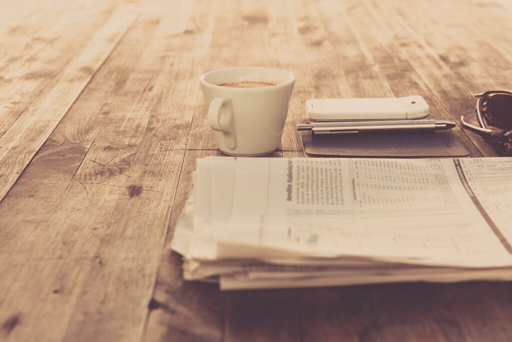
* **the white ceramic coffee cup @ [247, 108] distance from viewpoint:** 60.0 centimetres
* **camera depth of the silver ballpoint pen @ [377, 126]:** 64.4 centimetres
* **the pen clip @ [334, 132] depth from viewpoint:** 64.6 centimetres
